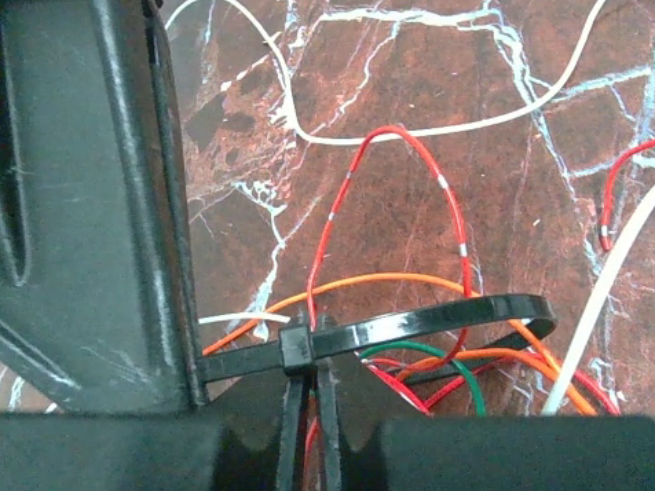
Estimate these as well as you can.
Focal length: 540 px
| the spot at (x=419, y=306) / the spot at (x=14, y=289) distance (cm) | 11.3 |
| distance between the spot at (x=281, y=362) and the spot at (x=578, y=310) (cm) | 8.6 |
| the spot at (x=14, y=289) or the spot at (x=578, y=310) farther away | spot at (x=578, y=310) |
| the spot at (x=328, y=124) to the spot at (x=577, y=106) dist (cm) | 8.9 |
| the spot at (x=419, y=306) observed depth (cm) | 16.3 |
| closer: the spot at (x=577, y=106) or the spot at (x=328, y=124) | spot at (x=577, y=106) |
| the spot at (x=281, y=362) depth estimate (cm) | 10.0 |
| depth reading for the spot at (x=141, y=91) (cm) | 8.1 |
